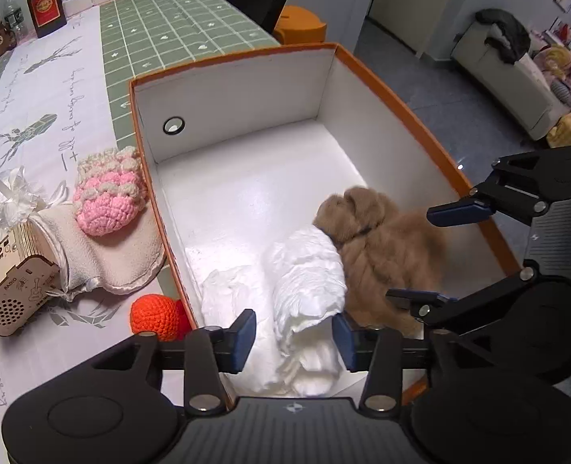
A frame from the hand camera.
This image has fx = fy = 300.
- front-most of point 541,179, point 254,84: Point 541,179.
- point 476,175 camera depth: 141.9 cm.
- depth excess of point 543,233 over point 63,395: 5.2 cm.
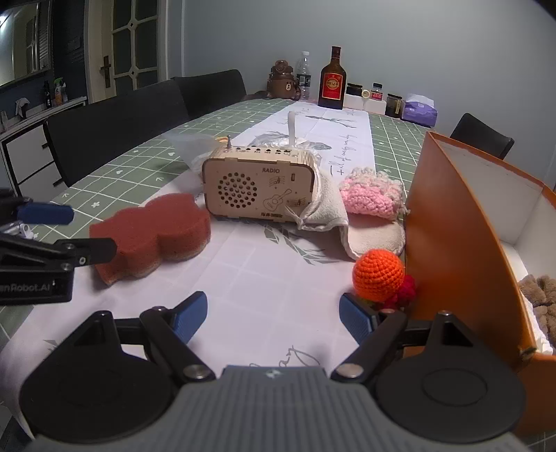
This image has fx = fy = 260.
- front-most of point 301,30, point 483,207: Point 483,207.
- point 404,44 camera depth: 77.1 cm.
- depth excess of point 338,126 over point 302,301: 45.9 cm.
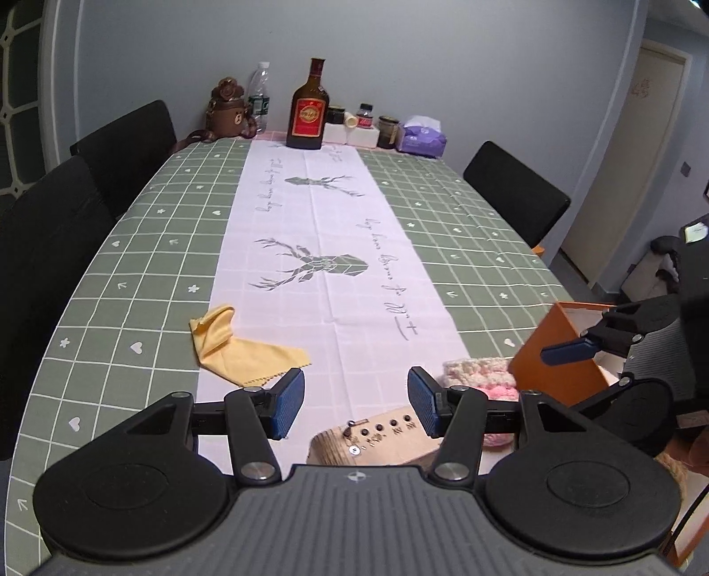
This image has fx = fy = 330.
- front-most of point 88,400, point 119,234: Point 88,400.
- point 283,284 camera depth: 40.2 cm.
- depth excess of point 122,275 over point 572,495: 30.5 cm.
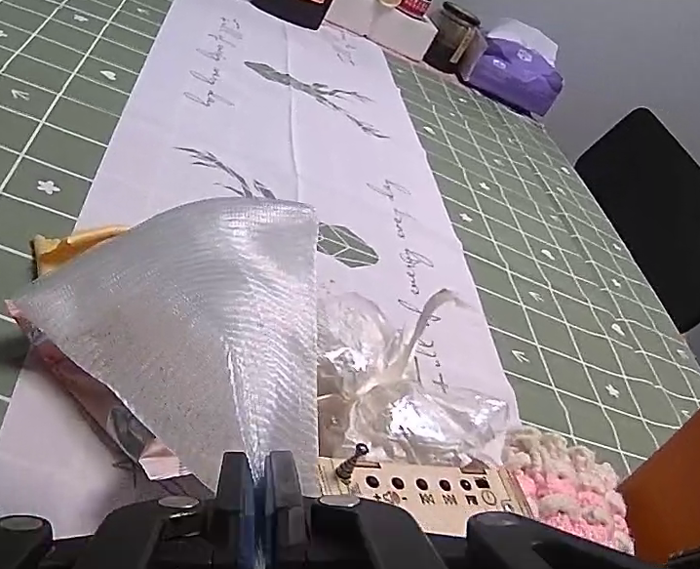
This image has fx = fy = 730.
- front-most of point 439,405, point 534,34: Point 439,405.
- point 381,349 camera depth: 34.0 cm.
